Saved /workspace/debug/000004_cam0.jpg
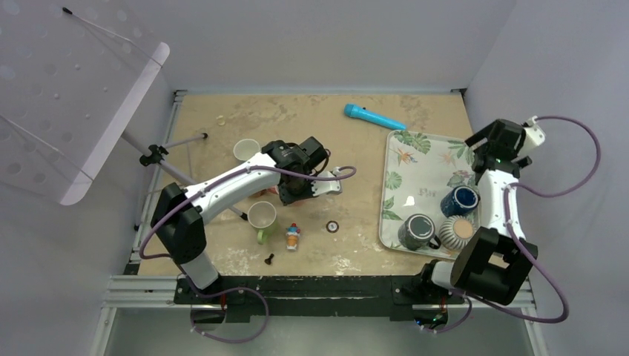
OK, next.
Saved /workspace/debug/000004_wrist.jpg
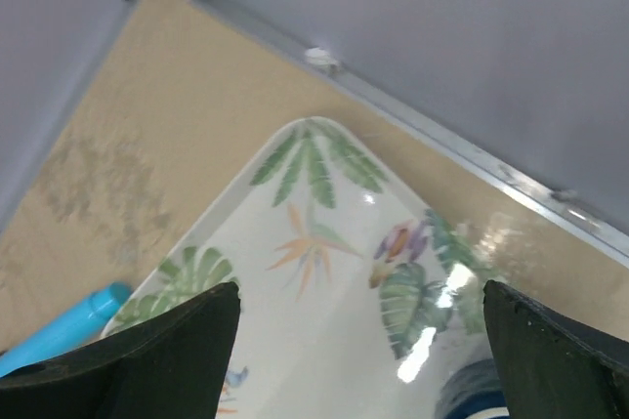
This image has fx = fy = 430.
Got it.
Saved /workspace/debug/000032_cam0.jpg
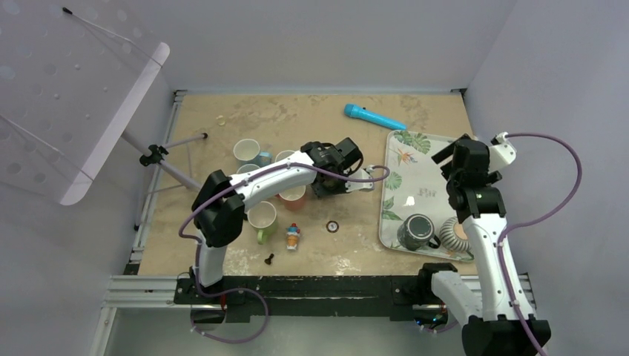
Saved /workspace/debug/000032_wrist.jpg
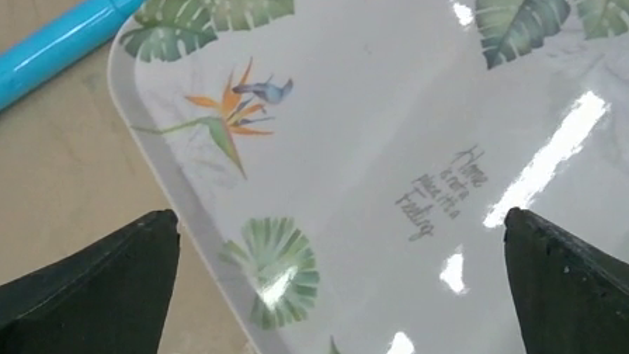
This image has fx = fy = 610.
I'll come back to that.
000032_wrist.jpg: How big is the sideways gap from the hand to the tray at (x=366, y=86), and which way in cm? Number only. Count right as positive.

+1.7

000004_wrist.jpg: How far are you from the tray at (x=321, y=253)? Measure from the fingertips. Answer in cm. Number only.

18.7

